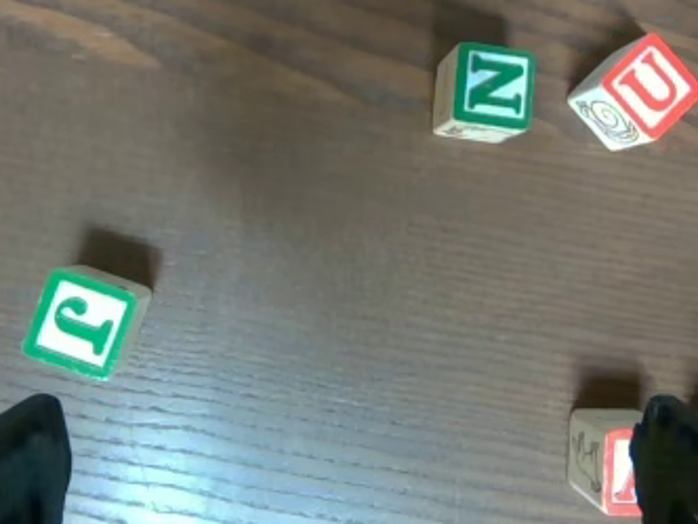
Suppose the cube at (488, 74) gets packed so it sits right over the block at (638, 95). In the photo, does the cube at (488, 74) move left or right?
Right
For a vector drawn from the cube at (488, 74) to the block at (638, 95) in image coordinates, does its horizontal component point left or right?
Right
